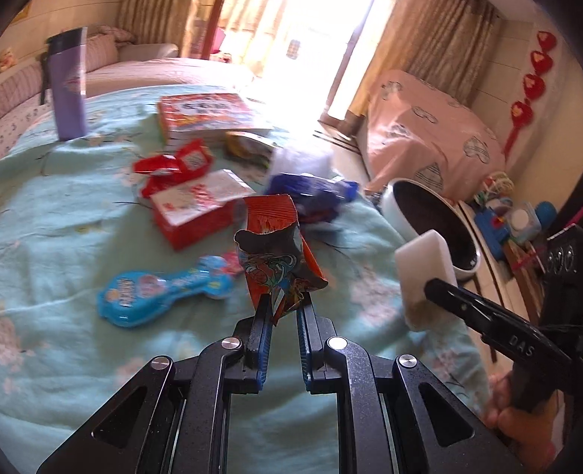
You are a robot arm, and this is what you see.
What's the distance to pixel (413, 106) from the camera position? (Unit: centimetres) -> 119.0 centimetres
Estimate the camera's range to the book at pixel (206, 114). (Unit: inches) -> 12.0 inches
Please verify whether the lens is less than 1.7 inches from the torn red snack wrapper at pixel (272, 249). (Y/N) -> N
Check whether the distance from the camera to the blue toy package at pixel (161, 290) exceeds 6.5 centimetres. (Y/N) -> Y
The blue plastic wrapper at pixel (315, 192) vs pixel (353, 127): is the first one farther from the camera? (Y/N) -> N
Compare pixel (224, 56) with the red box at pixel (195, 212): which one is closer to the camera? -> the red box at pixel (195, 212)
